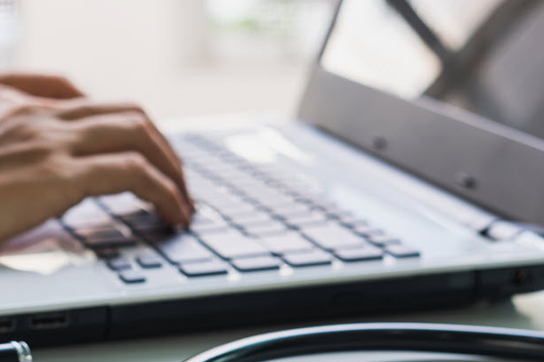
Need depth of the laptop keyboard seen at column 230, row 224 from the camera.
Answer: 25.3 inches.
